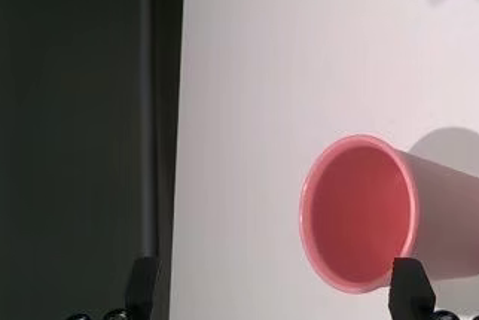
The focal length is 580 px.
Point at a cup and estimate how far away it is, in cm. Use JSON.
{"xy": [378, 203], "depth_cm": 29.7}
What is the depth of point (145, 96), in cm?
93.1
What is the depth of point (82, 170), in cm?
100.8
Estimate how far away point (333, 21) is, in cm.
41.2
